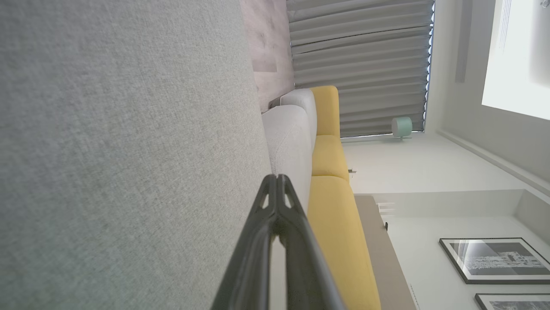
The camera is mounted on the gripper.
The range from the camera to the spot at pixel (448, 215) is 1.86 m.
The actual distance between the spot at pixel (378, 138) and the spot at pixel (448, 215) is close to 1.78 m.
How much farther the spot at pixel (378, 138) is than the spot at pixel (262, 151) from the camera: 3.01 m.
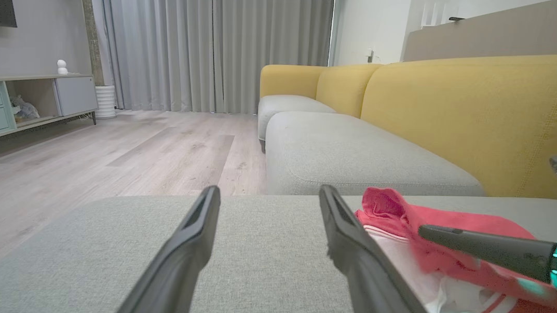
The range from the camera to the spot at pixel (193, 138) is 2.22 m.
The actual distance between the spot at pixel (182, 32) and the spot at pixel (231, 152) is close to 2.32 m.
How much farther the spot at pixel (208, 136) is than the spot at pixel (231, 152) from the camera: 0.39 m.
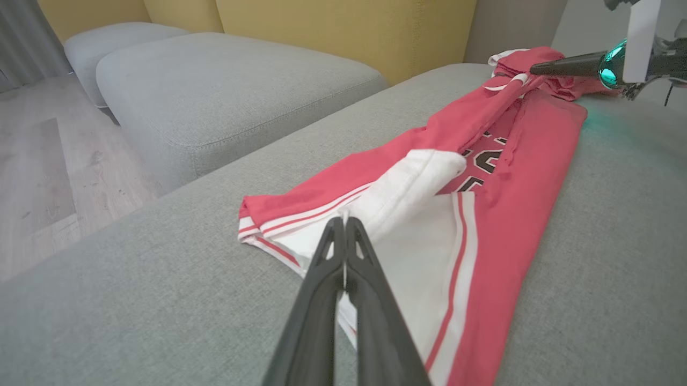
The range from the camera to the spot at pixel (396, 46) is 0.67 m.
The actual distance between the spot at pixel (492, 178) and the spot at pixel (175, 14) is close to 2.03 m.
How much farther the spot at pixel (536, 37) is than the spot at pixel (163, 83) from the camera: 0.10 m.
